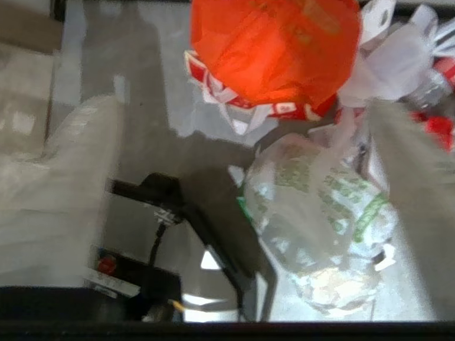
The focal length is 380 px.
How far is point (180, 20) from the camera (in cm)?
87.2
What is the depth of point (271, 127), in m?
0.820
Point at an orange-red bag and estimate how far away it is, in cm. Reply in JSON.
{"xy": [274, 35], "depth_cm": 51.6}
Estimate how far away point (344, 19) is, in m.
0.523
